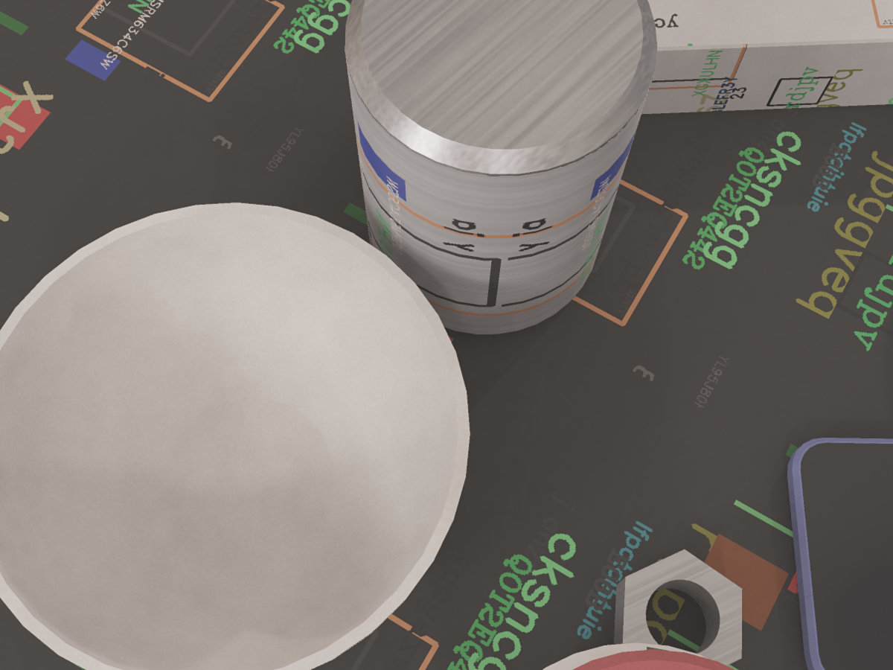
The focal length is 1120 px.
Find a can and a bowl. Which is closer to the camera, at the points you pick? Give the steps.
Can: pixel (495, 144), depth ≈ 25.1 cm
Bowl: pixel (223, 444), depth ≈ 33.5 cm
Comparison: 25.1 < 33.5
Answer: can
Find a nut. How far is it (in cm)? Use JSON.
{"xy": [693, 583], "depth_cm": 31.0}
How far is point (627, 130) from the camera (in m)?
0.26
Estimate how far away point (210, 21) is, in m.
0.39
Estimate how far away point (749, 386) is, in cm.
34.7
